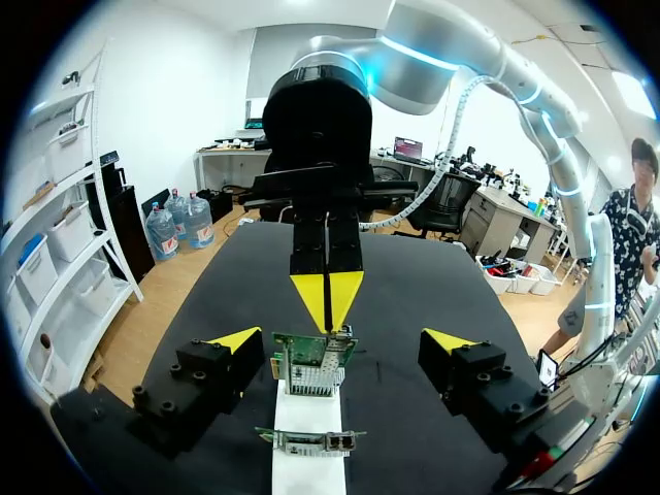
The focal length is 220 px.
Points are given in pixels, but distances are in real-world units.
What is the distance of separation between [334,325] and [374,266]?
36.1 centimetres

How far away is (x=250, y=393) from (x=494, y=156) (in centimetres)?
357.6

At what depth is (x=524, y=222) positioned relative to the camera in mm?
1691

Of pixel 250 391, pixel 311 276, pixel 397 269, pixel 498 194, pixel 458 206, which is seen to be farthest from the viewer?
pixel 498 194

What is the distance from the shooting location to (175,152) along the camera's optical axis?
168.3 centimetres

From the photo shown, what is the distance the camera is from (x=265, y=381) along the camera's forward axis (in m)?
0.242

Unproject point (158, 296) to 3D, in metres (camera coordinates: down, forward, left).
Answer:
(0.318, 1.126, 1.305)

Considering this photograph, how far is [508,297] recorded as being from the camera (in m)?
1.555

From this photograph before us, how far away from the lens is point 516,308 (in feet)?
4.709

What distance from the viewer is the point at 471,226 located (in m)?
1.788

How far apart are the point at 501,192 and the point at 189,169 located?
12.579 ft

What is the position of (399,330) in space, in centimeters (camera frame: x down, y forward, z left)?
(13.3, 34.3, -10.1)

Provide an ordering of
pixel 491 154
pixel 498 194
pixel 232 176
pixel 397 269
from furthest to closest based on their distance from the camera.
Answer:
pixel 232 176 → pixel 491 154 → pixel 498 194 → pixel 397 269

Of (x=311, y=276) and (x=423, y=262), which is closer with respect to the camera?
(x=311, y=276)

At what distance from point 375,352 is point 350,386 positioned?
7.1 cm

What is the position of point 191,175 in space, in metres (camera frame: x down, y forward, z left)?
(-0.937, 2.086, 1.828)

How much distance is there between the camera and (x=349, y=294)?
0.470ft

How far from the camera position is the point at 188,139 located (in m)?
1.807

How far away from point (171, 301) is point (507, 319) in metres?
1.727

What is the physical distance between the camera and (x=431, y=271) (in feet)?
1.616

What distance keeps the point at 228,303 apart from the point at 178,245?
185.4 centimetres

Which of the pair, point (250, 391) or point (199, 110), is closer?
point (250, 391)

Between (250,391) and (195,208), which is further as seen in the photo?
(195,208)
